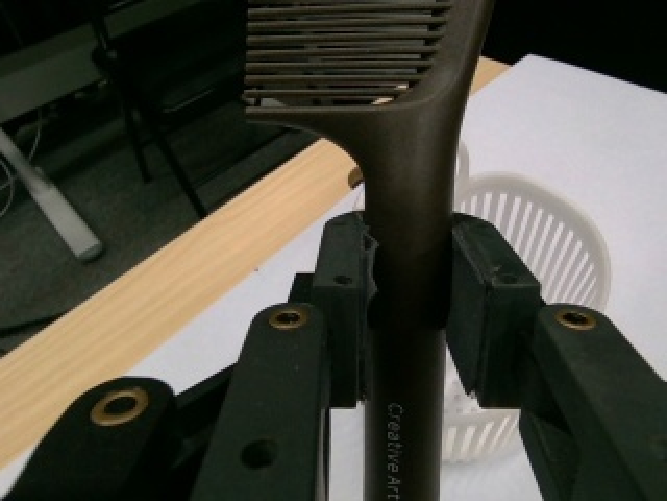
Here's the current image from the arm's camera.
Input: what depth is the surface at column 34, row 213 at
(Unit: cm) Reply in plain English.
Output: It's roughly 148.0cm from the lens.
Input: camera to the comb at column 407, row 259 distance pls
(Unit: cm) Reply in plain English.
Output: It's roughly 9.7cm from the lens.
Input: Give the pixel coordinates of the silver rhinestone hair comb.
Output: I don't see any silver rhinestone hair comb in this image.
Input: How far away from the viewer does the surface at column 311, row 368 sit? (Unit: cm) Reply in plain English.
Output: I'd estimate 6.4cm.
